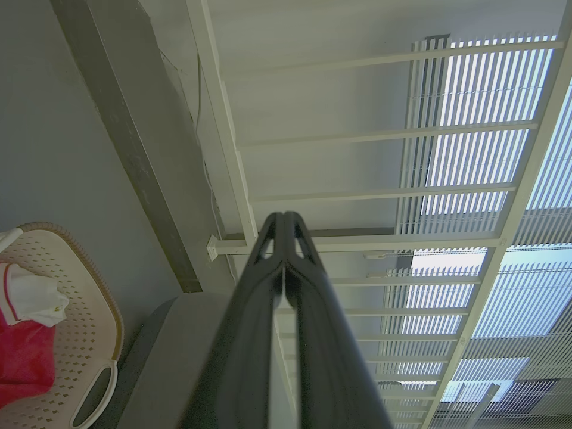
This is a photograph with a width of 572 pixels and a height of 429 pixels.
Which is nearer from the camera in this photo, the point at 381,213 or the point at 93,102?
the point at 93,102

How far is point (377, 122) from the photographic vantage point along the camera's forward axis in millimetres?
915

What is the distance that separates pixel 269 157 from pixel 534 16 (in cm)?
79.9

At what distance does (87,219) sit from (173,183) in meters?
0.261

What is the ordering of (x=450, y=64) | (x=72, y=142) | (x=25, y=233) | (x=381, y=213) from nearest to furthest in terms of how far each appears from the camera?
(x=25, y=233) < (x=72, y=142) < (x=450, y=64) < (x=381, y=213)

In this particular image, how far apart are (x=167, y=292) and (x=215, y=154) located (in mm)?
478

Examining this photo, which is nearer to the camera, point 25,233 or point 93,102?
point 25,233

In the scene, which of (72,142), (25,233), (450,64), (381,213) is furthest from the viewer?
(381,213)

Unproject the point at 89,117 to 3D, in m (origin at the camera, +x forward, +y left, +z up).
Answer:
(0.585, 0.415, 0.205)

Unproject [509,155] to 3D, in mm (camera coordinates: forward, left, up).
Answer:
(833, -635, 169)

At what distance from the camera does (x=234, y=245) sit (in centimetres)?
102.7

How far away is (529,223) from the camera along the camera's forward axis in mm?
1075

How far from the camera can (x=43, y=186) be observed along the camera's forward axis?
476 millimetres

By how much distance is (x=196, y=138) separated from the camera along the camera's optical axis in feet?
3.137

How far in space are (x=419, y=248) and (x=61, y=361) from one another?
3.163 feet

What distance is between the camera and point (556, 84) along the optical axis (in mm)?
670

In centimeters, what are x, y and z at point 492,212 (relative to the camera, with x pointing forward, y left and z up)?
(95.9, -66.8, 0.7)

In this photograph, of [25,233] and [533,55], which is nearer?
[25,233]

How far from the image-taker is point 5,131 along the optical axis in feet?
1.349

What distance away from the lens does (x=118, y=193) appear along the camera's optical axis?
666mm

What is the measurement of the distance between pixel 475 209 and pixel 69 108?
3.723ft

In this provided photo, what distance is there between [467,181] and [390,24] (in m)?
0.500

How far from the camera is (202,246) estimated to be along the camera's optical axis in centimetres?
97.1
